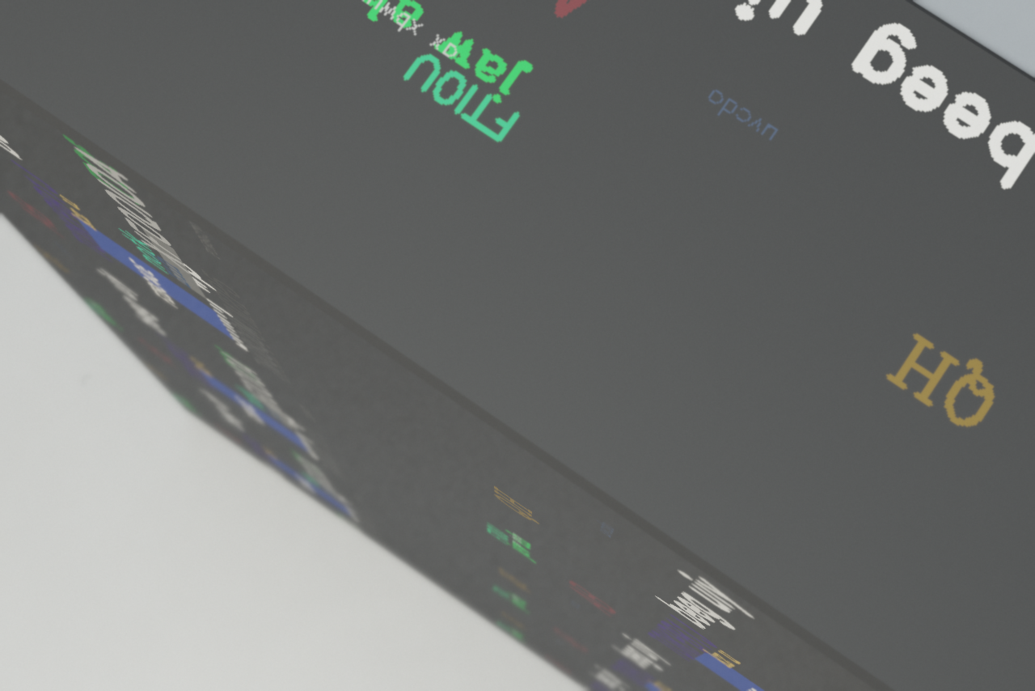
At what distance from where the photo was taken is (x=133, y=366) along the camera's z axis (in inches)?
18.27

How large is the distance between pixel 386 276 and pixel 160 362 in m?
0.202

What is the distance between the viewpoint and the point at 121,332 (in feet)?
1.175

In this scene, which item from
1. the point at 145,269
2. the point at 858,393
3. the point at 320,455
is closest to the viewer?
the point at 858,393

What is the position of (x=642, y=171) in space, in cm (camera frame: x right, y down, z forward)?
(1.1, -1.6, 17.3)

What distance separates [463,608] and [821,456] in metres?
0.292

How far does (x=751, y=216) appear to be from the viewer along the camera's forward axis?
172mm

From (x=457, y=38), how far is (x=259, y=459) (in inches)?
11.19

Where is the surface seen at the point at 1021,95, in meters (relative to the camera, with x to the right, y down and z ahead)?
(0.046, -0.023, 0.174)

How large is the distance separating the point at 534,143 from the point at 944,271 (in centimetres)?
3.8

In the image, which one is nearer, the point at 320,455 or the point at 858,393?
the point at 858,393

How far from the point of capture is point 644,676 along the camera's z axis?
0.305 m

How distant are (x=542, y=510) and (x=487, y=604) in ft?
0.642

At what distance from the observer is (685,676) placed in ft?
0.860

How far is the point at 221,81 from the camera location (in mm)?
174

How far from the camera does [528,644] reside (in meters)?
0.428

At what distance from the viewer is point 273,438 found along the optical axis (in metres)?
0.356

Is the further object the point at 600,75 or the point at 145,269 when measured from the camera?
the point at 145,269

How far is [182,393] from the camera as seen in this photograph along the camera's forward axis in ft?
1.343

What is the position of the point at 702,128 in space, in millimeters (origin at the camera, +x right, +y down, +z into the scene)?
(17, -20, 173)

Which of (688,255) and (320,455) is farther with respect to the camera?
(320,455)

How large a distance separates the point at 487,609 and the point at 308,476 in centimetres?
5.0

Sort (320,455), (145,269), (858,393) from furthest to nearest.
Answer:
(320,455) > (145,269) > (858,393)
